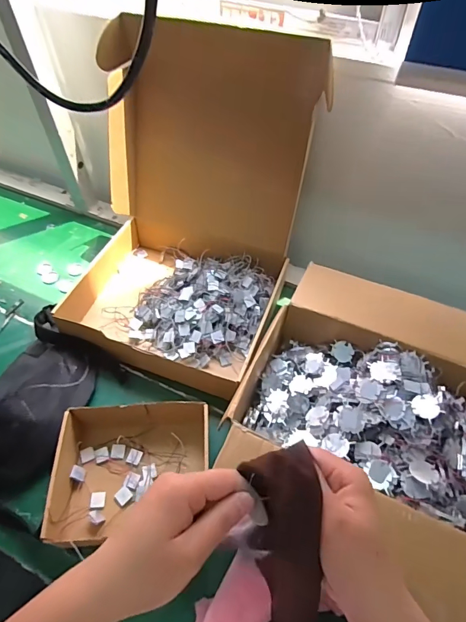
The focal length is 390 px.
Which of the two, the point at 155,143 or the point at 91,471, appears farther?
the point at 155,143

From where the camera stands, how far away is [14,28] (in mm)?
663

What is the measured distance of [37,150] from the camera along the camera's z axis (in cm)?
138.2

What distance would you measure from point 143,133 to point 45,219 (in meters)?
0.42

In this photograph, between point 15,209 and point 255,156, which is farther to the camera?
point 15,209

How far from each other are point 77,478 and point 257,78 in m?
0.72

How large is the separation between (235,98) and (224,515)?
71.2 centimetres

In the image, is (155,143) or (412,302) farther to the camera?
(155,143)

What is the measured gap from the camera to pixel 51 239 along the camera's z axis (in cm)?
94.2

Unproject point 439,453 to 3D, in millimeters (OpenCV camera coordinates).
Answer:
(261, 180, 495)

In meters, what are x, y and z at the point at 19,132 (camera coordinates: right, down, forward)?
(-0.737, -0.617, 1.350)

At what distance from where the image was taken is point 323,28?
596 millimetres

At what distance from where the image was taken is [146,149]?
79.6 centimetres

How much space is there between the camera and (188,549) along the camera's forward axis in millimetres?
236

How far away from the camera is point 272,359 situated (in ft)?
2.02

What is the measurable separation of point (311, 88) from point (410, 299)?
0.39 metres

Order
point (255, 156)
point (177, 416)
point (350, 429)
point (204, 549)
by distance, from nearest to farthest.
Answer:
point (204, 549) → point (350, 429) → point (177, 416) → point (255, 156)

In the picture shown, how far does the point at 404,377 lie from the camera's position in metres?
0.55

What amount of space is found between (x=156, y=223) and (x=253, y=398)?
1.591ft

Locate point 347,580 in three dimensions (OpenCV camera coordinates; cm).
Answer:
(7.5, 17.5, 25.5)

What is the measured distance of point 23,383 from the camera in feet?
2.00

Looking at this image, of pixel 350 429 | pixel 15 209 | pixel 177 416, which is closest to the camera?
pixel 350 429

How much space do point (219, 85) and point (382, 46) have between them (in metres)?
0.28
